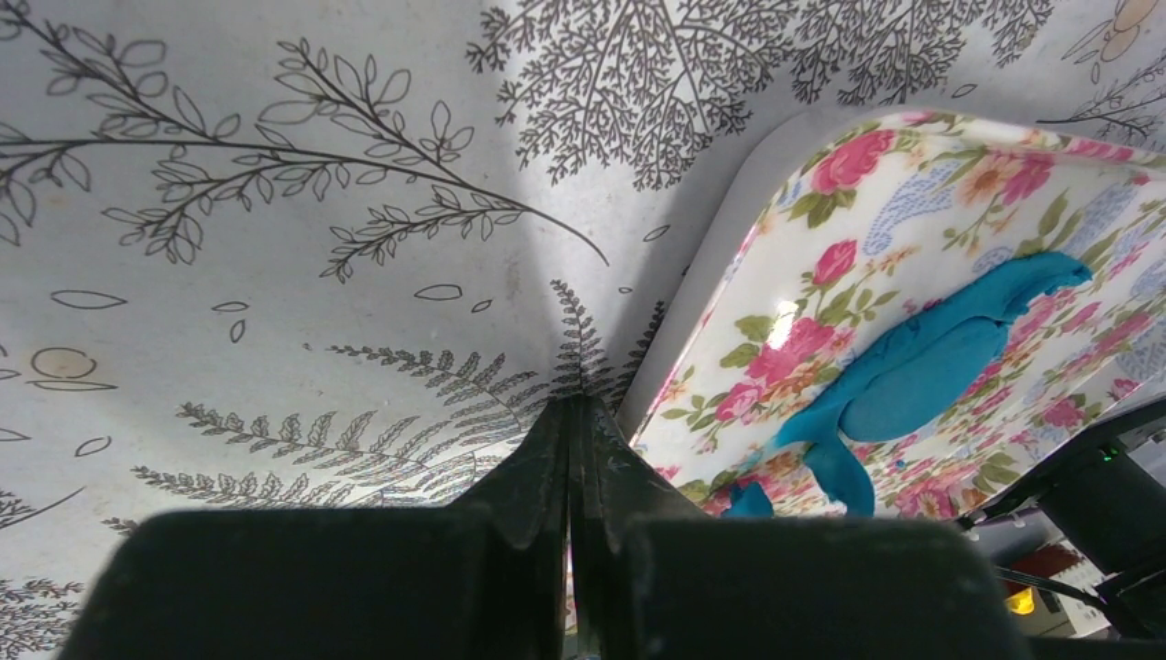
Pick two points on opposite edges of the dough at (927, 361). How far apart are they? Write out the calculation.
True size: about 10.4 cm
Endpoints: (817, 481), (1023, 257)
Apparent size = sqrt((1023 - 817)^2 + (481 - 257)^2) = 304 px
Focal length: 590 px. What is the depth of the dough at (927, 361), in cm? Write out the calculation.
Depth = focal length * true size / apparent size = 590 * 10.4 / 304 = 20.2 cm
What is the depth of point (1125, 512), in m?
0.362
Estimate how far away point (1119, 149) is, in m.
0.135
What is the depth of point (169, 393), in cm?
10.3
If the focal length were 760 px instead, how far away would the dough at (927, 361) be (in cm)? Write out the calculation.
Depth = focal length * true size / apparent size = 760 * 10.4 / 304 = 26.0 cm
